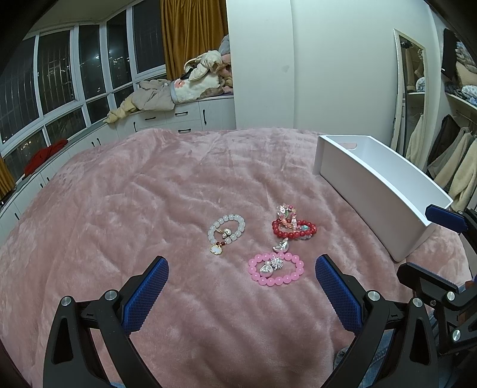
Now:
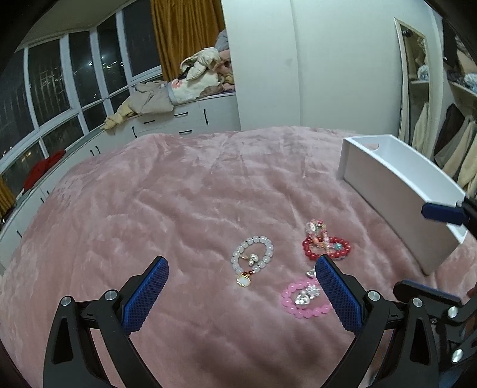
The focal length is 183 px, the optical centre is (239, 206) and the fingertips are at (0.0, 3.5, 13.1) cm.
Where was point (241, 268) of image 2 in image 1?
[215, 239]
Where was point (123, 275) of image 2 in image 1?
[114, 240]
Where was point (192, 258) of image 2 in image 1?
[175, 230]
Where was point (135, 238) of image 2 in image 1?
[129, 212]
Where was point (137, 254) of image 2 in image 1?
[129, 224]
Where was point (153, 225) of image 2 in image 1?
[145, 203]
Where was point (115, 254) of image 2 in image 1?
[109, 224]
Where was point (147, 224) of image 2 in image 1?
[140, 202]
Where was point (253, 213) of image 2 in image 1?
[233, 197]
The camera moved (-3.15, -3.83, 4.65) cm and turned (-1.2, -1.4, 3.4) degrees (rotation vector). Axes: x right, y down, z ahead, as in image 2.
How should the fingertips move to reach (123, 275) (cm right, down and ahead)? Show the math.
Match in image 1: (114, 240)
Lens distortion: too large to triangulate
Depth ~ 23.5 cm
Right of the camera ~ -18.7 cm
Down from the camera ~ 11.1 cm
From the fingertips = (right, down, depth) - fingertips = (-18.7, 11.1, 23.5) - (0.0, 3.5, 13.1) = (-18.7, 7.6, 10.4) cm
Between the fingers? no
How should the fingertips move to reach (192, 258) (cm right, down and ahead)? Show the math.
Match in image 1: (175, 230)
Lens distortion: too large to triangulate
Depth ~ 26.8 cm
Right of the camera ~ -7.3 cm
Down from the camera ~ 8.1 cm
From the fingertips = (right, down, depth) - fingertips = (-7.3, 8.1, 26.8) - (0.0, 3.5, 13.1) = (-7.3, 4.6, 13.7) cm
Between the fingers? no
